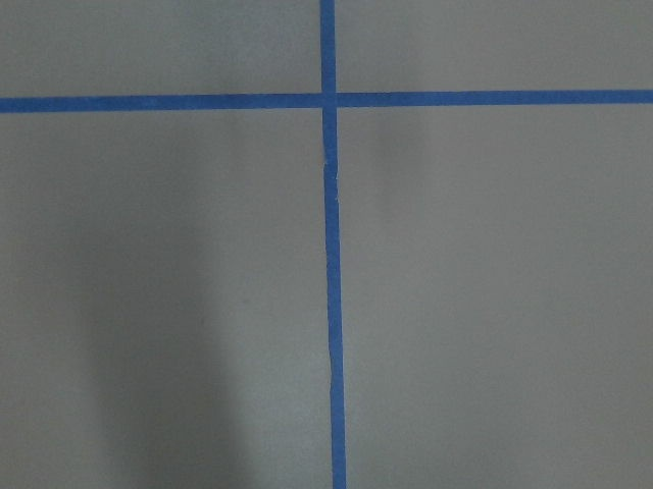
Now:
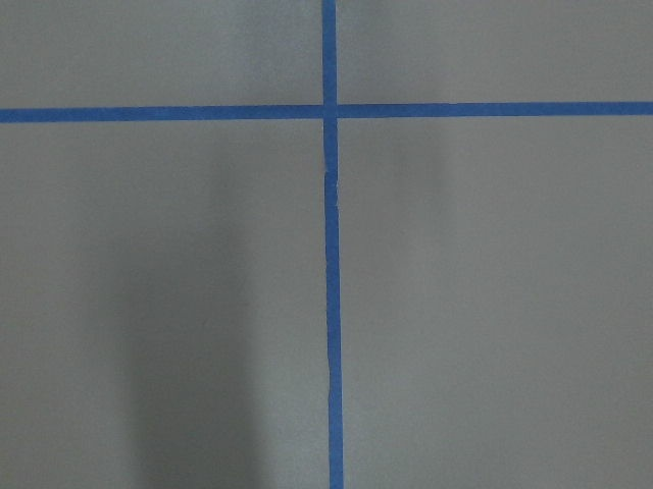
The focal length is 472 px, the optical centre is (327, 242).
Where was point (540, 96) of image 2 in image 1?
[542, 84]
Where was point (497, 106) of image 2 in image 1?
[499, 94]
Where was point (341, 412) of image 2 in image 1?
[343, 404]
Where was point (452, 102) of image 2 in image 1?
[454, 90]
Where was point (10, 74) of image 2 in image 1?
out of view
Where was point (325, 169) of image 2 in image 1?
[325, 161]
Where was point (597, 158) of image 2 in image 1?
[596, 148]
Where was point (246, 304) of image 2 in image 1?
[245, 300]
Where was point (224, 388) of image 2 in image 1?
[225, 385]
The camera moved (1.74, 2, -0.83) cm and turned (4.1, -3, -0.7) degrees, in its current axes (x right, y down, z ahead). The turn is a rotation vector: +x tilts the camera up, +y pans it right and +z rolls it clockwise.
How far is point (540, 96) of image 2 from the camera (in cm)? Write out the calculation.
Same point in image 1: (542, 84)
Lens distortion: small
Corrected for the turn = (542, 84) rotated by (-4.1, 3, 0.7) degrees = (569, 120)
Disparity in x = 569 - 540 = 29 px
Pixels from centre = 569 - 327 = 242 px
Depth = (focal length * move right - pixels from centre * move ahead) / disparity = (472 * 1.74 - 242 * (-0.83)) / 29 = (821.28 - (-200.86)) / 29 = 1022.14 / 29 = 35.2 cm
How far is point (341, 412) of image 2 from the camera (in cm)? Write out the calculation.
Same point in image 1: (343, 404)
Lens distortion: small
Corrected for the turn = (343, 404) rotated by (-4.1, 3, 0.7) degrees = (366, 444)
Disparity in y = 444 - 412 = 32 px
Pixels from centre = 444 - 242 = 202 px
Depth = (focal length * move down - pixels from centre * move ahead) / disparity = (472 * 2 - 202 * (-0.83)) / 32 = (944 - (-167.66)) / 32 = 1111.66 / 32 = 34.7 cm
